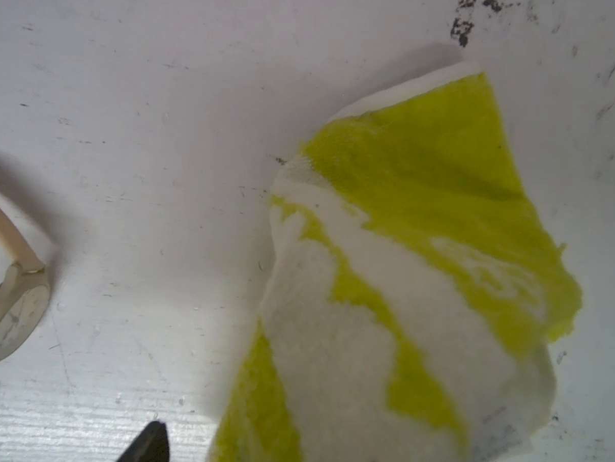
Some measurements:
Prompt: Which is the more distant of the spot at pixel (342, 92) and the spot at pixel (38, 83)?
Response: The spot at pixel (342, 92).

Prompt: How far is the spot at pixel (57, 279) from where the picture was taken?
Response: Approx. 132 millimeters.

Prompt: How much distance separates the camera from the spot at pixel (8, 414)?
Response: Approx. 129 millimeters.

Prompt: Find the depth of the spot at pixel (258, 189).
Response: Approx. 154 millimeters.

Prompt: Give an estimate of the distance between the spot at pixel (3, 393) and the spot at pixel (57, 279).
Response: Approx. 49 millimeters.

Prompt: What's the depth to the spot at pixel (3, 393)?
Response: Approx. 128 millimeters.

